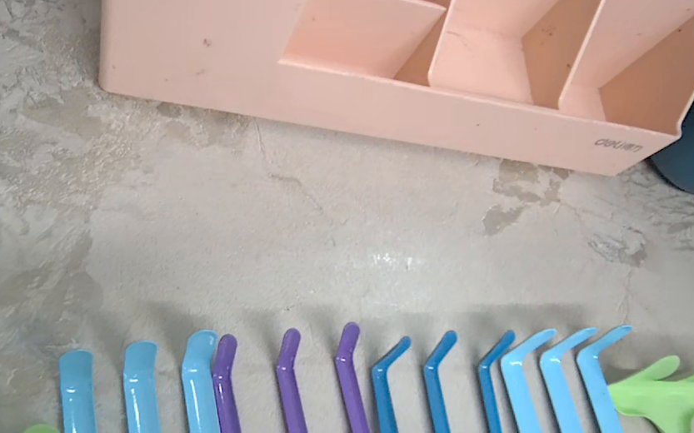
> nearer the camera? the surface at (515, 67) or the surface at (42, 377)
The surface at (515, 67) and the surface at (42, 377) differ in depth, and the closer of them is the surface at (42, 377).
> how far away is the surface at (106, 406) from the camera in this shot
In this image, the depth of the surface at (106, 406) is roughly 21.6 cm.
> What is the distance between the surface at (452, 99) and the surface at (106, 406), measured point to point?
The real-world distance between the surface at (452, 99) and the surface at (106, 406) is approximately 21.9 cm.
